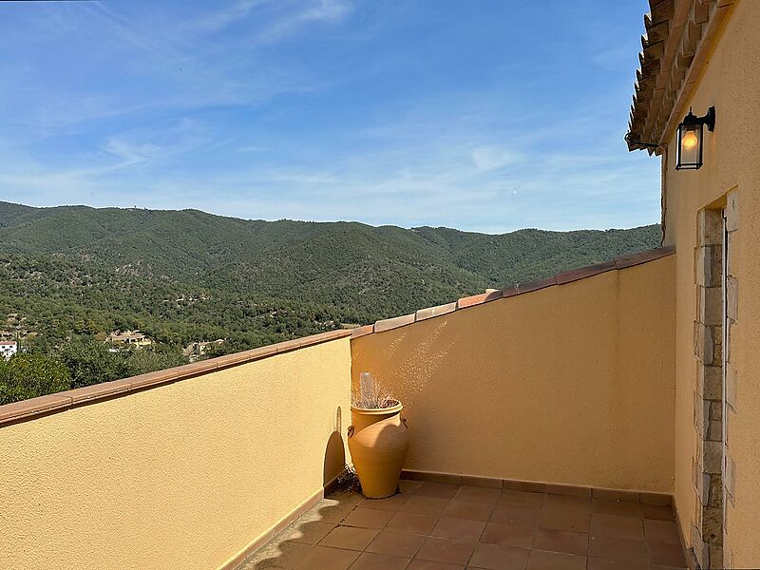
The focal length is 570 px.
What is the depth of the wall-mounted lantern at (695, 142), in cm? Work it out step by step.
Endpoints: (690, 110), (688, 169)
Real span ≈ 27.6 cm
Apparent span = √((690 - 688)² + (169 - 110)²) = 59 px
Depth = focal length × real span / apparent span = 570 × 27.6 / 59 = 266.6 cm
